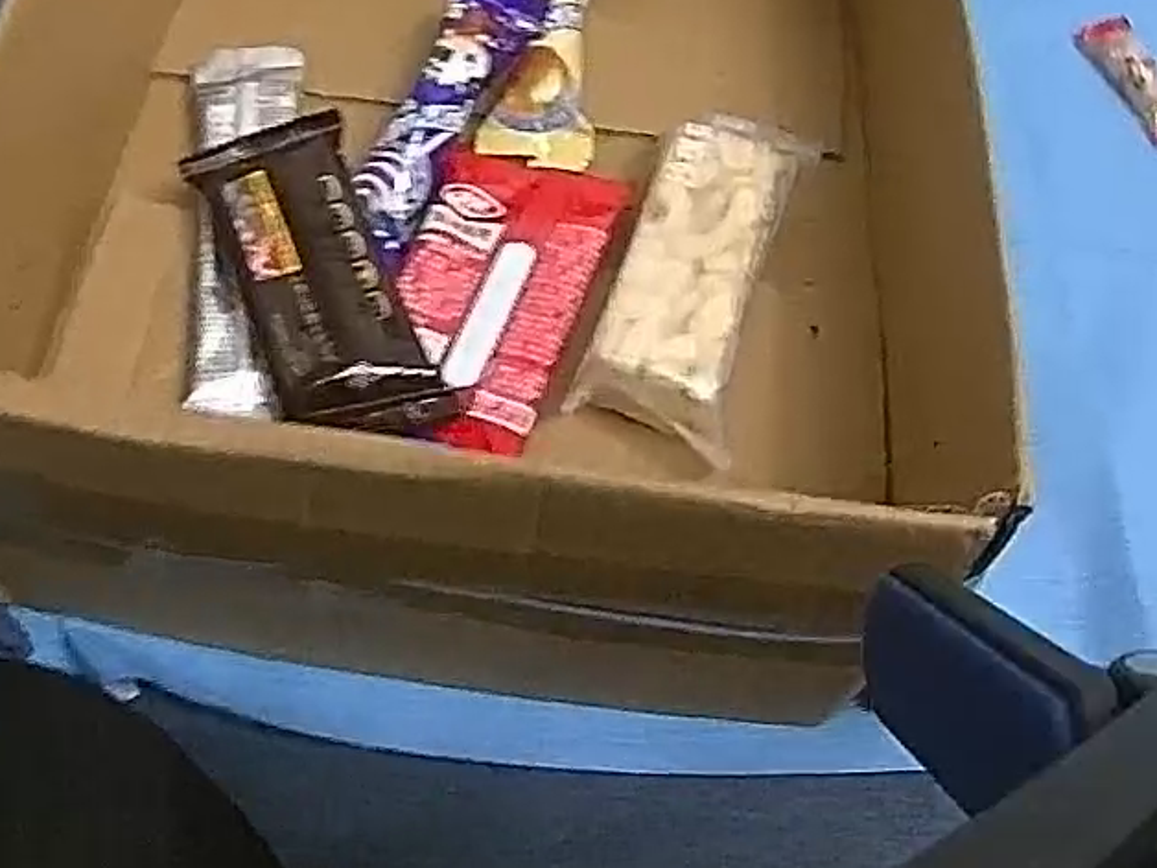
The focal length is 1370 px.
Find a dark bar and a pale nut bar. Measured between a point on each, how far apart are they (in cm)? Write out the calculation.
Dark bar: at (308, 284), depth ~ 42.0 cm
Pale nut bar: at (695, 266), depth ~ 42.0 cm
Offset in the image plane ~ 12.0 cm
Depth offset = 42.0 - 42.0 = 0.0 cm
Total distance = sqrt(offset in the image plane**2 + depth offset**2) = sqrt(12.0**2 + 0.0**2) = 12.0 cm
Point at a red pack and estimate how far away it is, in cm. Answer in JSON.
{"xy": [520, 293], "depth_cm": 43.8}
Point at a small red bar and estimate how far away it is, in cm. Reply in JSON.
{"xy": [1137, 76], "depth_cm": 54.3}
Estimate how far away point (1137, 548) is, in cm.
40.7
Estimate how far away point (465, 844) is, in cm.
37.9
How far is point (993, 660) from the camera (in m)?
0.108
